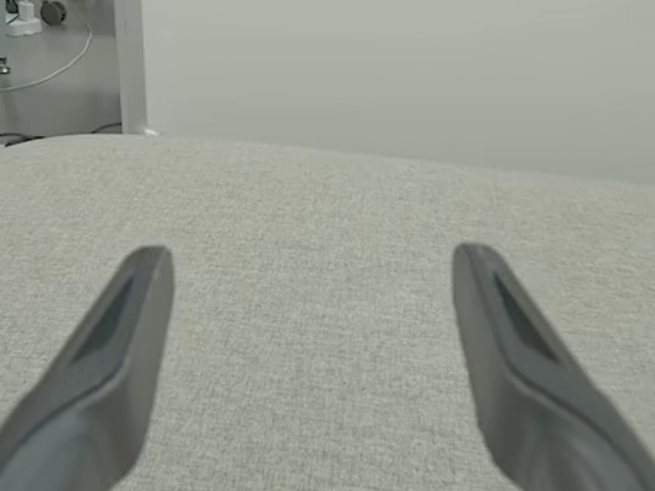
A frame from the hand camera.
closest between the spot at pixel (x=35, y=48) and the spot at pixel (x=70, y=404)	the spot at pixel (x=70, y=404)
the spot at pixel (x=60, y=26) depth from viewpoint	1.917m
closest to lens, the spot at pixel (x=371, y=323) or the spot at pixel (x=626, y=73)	the spot at pixel (x=371, y=323)
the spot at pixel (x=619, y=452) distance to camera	0.074m
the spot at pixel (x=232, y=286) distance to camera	0.348m
